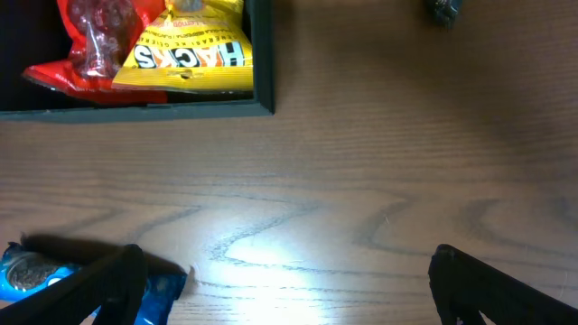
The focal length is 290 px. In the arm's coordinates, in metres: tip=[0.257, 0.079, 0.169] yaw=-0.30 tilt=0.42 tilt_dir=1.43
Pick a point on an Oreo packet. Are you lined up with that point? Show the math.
Oreo packet: at (26, 270)
Spot straight below the gripper: (300, 195)
Offset right in the picture ~ -0.243 m
Offset up in the picture ~ -0.067 m
Picture right, in the arm's axes = (cos(yaw), sin(yaw)) = (cos(-0.30), sin(-0.30)) = (0.955, -0.296)
Picture up, in the arm's axes = (-sin(yaw), cos(yaw)) = (0.296, 0.955)
Move = offset right * picture right + offset up * picture up = -0.243 * (0.955, -0.296) + (-0.067) * (0.296, 0.955) = (-0.252, 0.008) m
Goal = tip + move = (0.257, 0.079) + (-0.252, 0.008) = (0.005, 0.087) m
Distance to move = sqrt((-0.252)**2 + 0.008**2) = 0.252 m
Lined up (within 0.02 m)? 0.252 >= 0.02, so no
